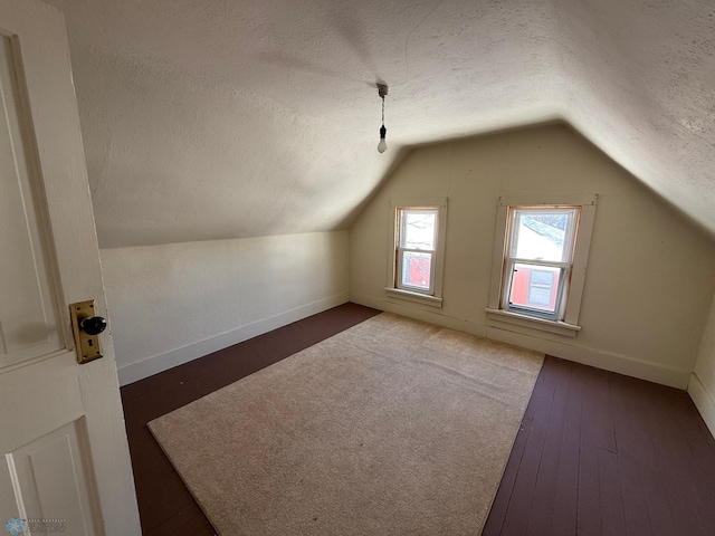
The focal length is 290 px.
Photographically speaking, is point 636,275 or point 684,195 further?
point 636,275

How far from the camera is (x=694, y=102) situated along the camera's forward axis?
91cm

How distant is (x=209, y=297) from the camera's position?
2959 millimetres

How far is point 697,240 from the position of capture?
87.4 inches

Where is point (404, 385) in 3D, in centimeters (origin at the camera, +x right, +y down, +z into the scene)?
(40, 100, 244)

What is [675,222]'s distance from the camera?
2275 millimetres

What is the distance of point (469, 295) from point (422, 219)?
1109mm

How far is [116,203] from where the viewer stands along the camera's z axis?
1958 mm

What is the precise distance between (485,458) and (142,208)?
2840mm

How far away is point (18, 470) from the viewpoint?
2.65ft

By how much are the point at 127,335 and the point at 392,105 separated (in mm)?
2787

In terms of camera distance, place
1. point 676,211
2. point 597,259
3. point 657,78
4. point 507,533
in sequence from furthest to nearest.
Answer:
point 597,259 > point 676,211 > point 507,533 > point 657,78

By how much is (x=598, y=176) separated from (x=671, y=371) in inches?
68.5

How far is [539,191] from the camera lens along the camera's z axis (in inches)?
110

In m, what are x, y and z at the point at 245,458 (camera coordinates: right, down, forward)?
(-0.67, 1.13, 1.72)

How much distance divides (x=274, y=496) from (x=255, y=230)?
2.39 metres

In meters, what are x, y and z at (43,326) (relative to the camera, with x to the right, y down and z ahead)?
(-0.89, 0.17, 0.82)

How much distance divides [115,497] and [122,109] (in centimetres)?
173

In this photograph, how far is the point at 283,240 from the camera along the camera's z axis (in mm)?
3594

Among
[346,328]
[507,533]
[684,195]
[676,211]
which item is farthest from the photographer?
[346,328]

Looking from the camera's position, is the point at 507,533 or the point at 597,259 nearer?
the point at 507,533

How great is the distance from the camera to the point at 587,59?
3.90ft

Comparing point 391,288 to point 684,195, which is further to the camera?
point 391,288
